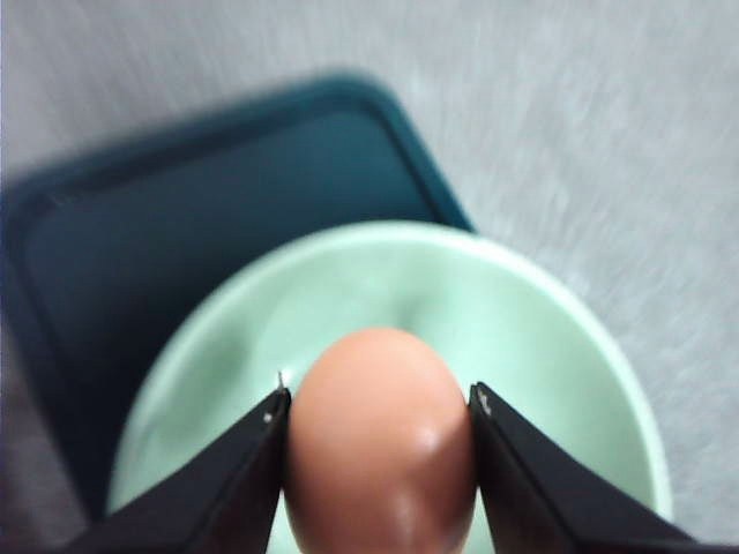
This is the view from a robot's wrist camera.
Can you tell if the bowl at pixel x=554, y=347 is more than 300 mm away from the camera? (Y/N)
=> N
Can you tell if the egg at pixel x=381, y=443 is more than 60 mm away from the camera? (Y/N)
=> Y
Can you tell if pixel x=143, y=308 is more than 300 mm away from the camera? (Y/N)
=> N
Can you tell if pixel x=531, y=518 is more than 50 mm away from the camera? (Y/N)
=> Y
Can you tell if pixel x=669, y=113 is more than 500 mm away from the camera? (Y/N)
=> N
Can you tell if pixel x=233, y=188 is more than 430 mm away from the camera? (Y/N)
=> N
